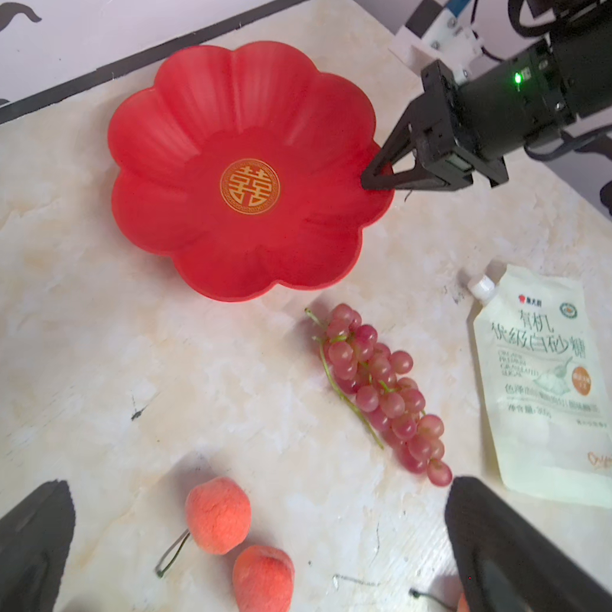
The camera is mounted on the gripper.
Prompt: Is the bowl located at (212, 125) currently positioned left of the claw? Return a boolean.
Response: True

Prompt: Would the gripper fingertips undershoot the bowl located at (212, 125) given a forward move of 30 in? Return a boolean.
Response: False

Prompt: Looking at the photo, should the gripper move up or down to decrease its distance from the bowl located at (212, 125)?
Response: up

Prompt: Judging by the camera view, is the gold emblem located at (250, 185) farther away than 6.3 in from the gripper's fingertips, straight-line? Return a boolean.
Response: True

